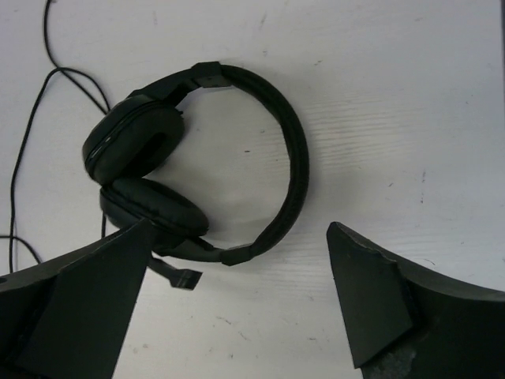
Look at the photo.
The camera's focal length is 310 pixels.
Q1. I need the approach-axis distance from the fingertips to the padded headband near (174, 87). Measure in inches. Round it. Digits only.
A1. 6

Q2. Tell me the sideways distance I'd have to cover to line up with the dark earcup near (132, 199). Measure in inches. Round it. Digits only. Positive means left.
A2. +3

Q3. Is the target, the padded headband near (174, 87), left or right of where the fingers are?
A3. left

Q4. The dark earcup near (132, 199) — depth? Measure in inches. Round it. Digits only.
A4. 9

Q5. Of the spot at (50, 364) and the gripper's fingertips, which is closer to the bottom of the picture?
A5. the spot at (50, 364)

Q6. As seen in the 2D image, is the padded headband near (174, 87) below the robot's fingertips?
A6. no

